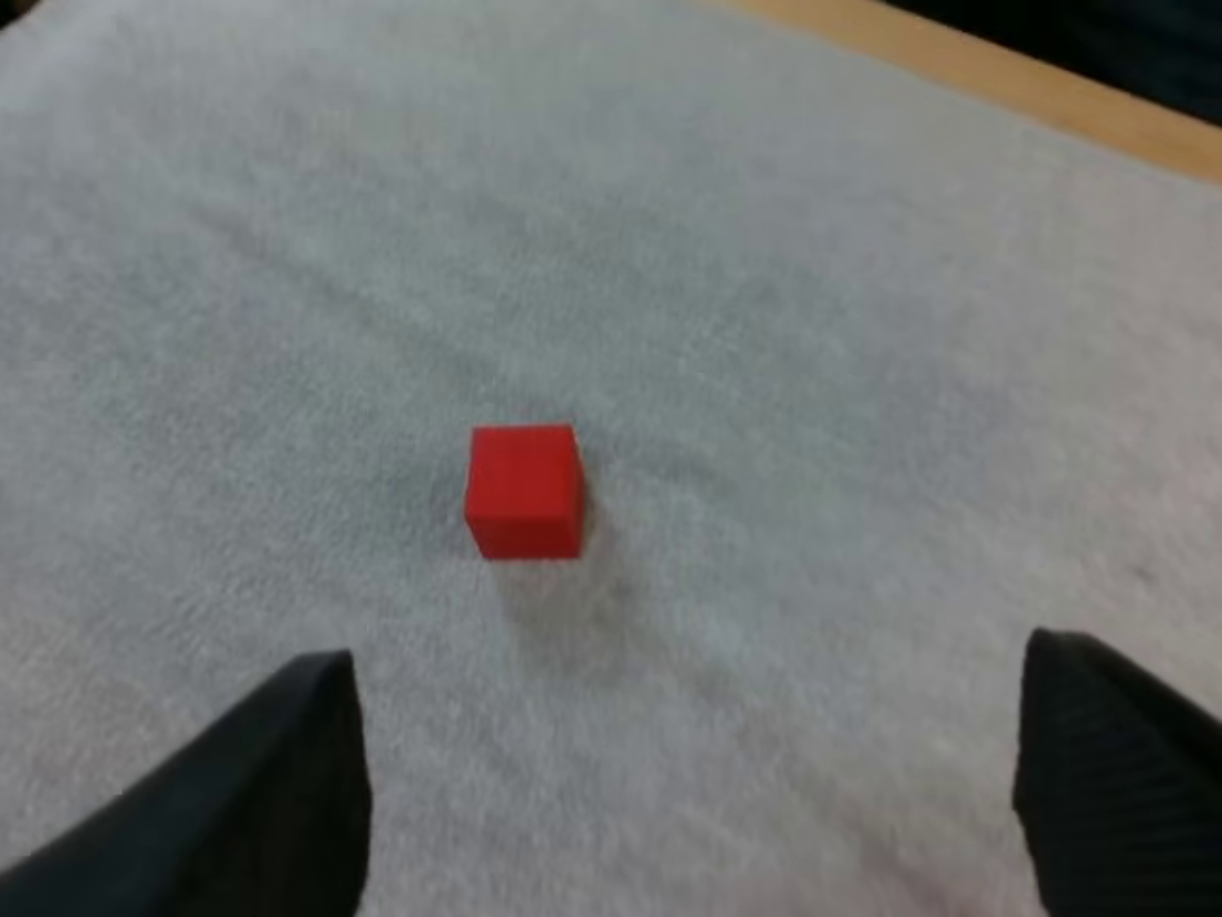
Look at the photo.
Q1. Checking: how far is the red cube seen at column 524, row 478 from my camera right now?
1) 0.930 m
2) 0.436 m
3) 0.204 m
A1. 2)

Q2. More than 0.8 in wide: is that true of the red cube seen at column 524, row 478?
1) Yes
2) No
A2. 1)

